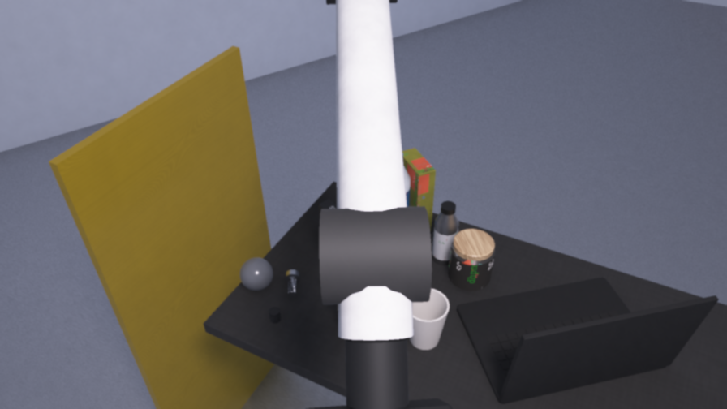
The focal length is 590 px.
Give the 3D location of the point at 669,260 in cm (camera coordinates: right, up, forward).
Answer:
(126.9, -23.0, 243.2)

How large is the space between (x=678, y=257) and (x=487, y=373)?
5.870 ft

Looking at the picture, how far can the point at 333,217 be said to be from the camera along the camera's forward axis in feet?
1.638

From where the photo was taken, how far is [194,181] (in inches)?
54.24

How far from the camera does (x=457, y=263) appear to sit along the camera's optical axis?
1.156m

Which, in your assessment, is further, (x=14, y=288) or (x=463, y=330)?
(x=14, y=288)

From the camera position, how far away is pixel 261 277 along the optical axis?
116.0cm

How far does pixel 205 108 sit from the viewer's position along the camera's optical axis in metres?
1.338

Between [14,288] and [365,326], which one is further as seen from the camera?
[14,288]

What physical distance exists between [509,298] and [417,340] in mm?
220

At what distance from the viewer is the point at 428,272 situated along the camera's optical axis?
48.1 centimetres

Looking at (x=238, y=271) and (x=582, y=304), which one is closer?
(x=582, y=304)

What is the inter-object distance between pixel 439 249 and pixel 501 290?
14.9cm

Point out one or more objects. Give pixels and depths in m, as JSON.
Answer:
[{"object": "bolt", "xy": [292, 281], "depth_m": 1.189}, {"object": "jar", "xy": [471, 260], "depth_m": 1.134}, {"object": "bottle", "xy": [445, 233], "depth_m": 1.188}, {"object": "cup", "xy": [429, 329], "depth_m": 1.031}]

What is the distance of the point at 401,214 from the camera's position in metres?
0.500

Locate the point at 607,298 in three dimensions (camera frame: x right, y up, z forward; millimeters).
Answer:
(480, -184, 1155)

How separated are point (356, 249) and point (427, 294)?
2.88 inches

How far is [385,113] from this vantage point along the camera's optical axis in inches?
22.81
